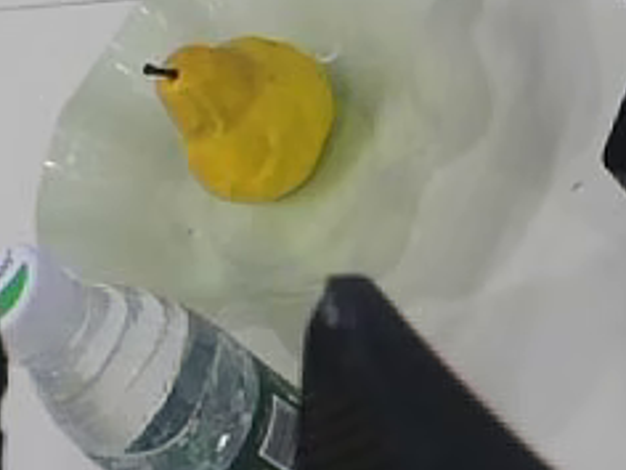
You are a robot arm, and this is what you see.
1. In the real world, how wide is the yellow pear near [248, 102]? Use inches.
2.7 inches wide.
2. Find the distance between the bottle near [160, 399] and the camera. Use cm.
It's roughly 40.5 centimeters from the lens.
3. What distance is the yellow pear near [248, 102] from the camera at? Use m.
Estimated at 0.556 meters.
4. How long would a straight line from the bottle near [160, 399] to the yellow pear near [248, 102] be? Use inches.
About 7.0 inches.
